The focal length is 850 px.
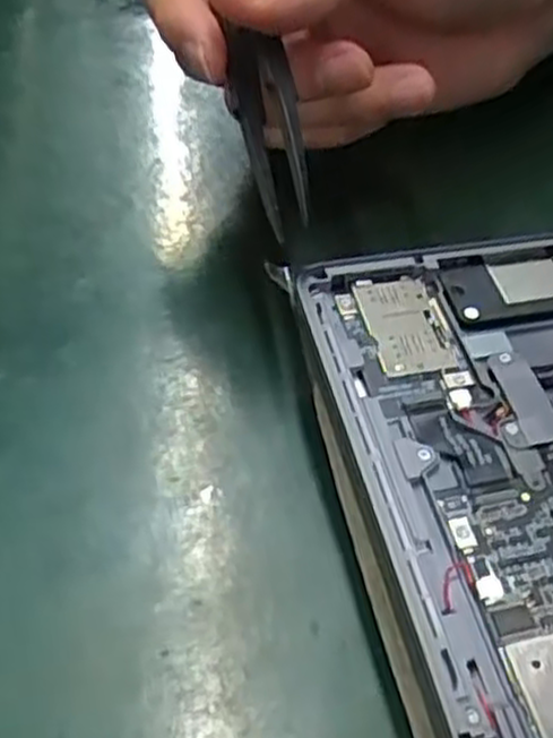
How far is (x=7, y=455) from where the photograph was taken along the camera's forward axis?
0.19 m

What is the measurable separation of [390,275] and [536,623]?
3.29 inches

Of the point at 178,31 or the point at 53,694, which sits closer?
the point at 53,694

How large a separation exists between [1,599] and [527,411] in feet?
0.35

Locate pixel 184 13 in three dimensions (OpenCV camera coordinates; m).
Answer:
(-0.021, -0.082, 0.197)

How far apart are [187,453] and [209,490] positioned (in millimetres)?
11

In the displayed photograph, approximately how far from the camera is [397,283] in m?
0.19

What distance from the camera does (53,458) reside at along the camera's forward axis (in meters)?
0.19

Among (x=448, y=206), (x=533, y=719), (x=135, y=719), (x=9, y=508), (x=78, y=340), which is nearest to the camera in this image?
(x=533, y=719)

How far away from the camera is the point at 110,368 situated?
205 mm

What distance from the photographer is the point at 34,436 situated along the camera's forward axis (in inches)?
7.52

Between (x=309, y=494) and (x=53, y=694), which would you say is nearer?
(x=53, y=694)

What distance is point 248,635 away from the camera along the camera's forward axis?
16.2cm

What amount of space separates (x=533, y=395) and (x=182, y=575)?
0.08m

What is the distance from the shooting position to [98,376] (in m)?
0.20

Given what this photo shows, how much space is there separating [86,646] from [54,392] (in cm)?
6.3

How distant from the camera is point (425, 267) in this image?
0.19 meters

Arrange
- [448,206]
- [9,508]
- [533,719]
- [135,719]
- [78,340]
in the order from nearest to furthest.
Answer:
[533,719], [135,719], [9,508], [78,340], [448,206]

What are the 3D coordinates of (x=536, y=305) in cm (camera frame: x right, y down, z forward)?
(5.8, -1.4, 18.9)

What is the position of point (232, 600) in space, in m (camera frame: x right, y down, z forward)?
(-0.008, 0.045, 0.167)

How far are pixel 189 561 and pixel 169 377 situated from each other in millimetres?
49

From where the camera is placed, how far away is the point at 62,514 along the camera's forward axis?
0.18m

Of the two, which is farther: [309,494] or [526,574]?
[309,494]
